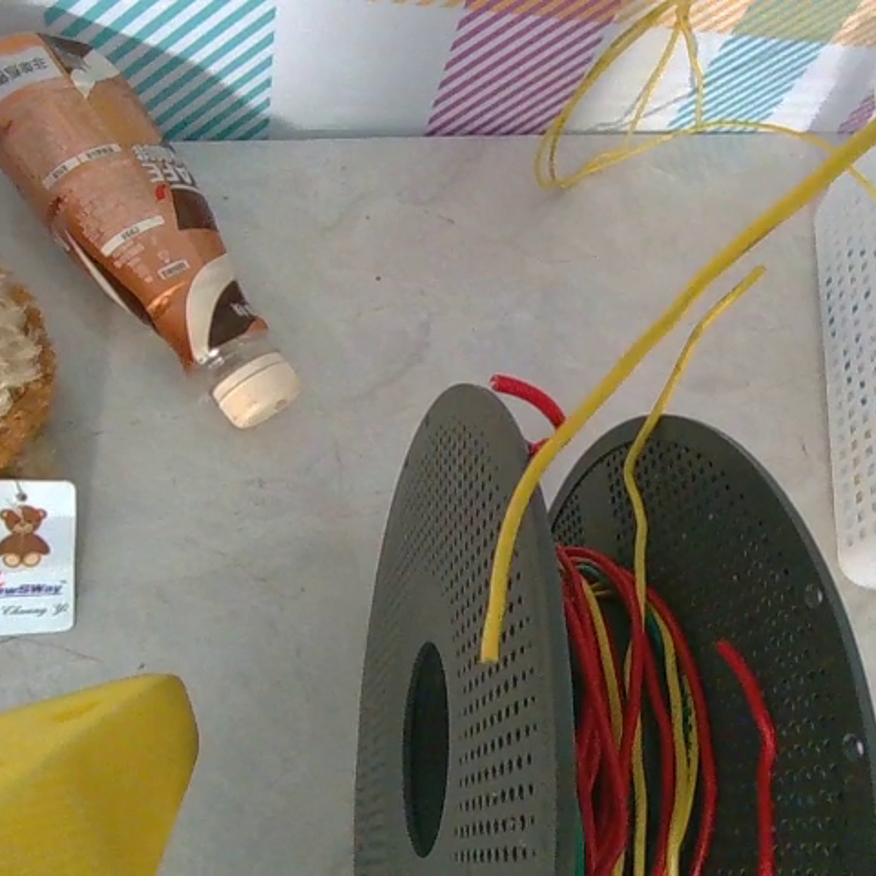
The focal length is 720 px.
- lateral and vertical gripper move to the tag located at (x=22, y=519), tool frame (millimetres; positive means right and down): -184, 62
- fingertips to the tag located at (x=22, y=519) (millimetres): 242
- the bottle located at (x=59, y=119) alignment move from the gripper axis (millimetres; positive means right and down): -182, -64
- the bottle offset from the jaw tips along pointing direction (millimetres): 223
